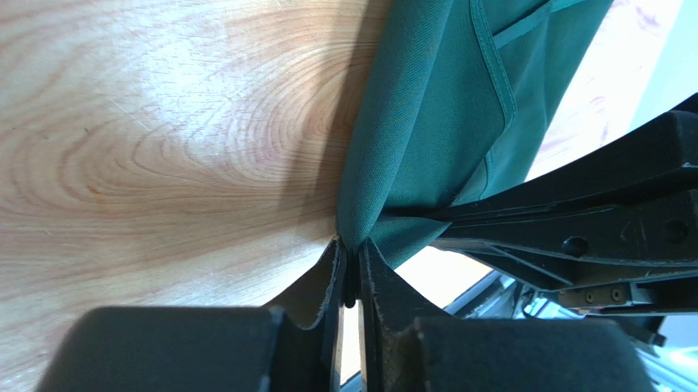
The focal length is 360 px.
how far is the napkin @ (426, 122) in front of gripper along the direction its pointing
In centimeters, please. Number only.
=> 5.8
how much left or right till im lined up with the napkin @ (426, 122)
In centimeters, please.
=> 3.6 right
